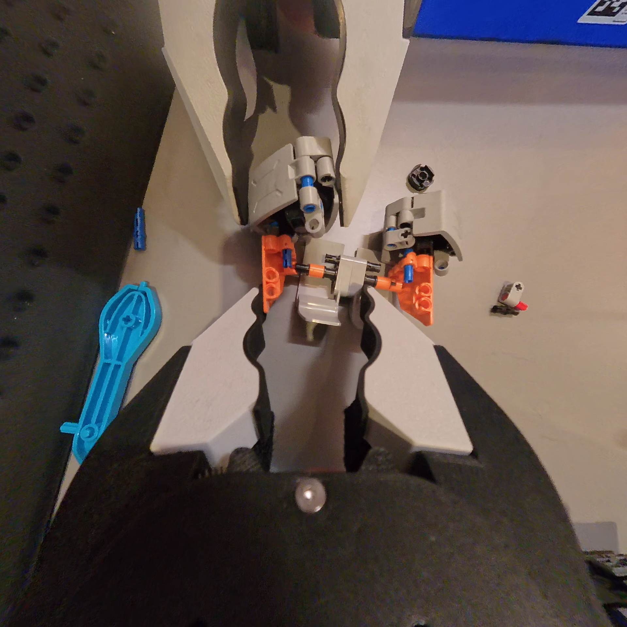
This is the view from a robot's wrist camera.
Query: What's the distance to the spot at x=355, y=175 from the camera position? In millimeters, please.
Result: 110
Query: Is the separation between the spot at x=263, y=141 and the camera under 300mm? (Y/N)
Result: Y.
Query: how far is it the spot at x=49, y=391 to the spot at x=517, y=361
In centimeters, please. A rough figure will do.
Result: 26
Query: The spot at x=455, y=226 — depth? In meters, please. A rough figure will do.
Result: 0.13
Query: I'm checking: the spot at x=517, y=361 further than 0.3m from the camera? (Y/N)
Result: N.
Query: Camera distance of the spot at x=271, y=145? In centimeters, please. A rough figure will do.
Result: 17
